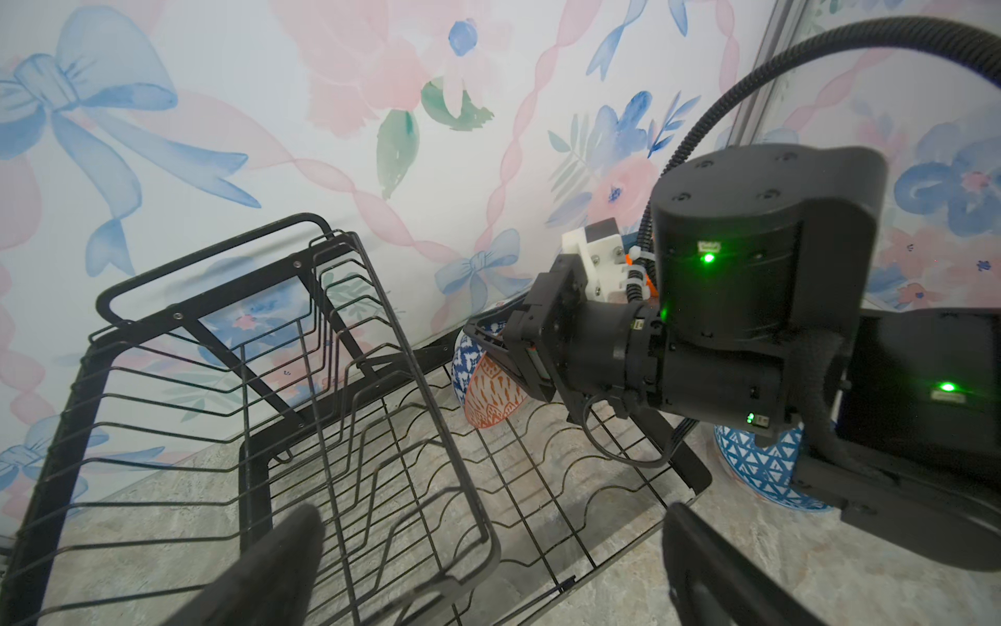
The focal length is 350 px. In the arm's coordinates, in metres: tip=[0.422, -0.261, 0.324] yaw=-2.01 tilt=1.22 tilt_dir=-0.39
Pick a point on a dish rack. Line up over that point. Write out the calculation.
Dish rack: pixel (269, 400)
Where the gripper would land: below the picture
Error right in the picture: about -0.264 m
Error up in the picture: about 0.176 m
Picture right, in the arm's axes = (cos(yaw), sin(yaw)) = (cos(-2.01), sin(-2.01)) = (-0.425, -0.905)
Picture up, in the arm's axes = (-sin(yaw), cos(yaw)) = (0.905, -0.425)
Move = error right * picture right + error up * picture up = -0.264 * (-0.425, -0.905) + 0.176 * (0.905, -0.425) = (0.271, 0.164) m
Goal = tip + move = (0.422, -0.261) + (0.271, 0.164) = (0.693, -0.097) m
Length of the move = sqrt(0.271^2 + 0.164^2) = 0.317 m
Lined up before the move (within 0.02 m)? 0.317 >= 0.02, so no
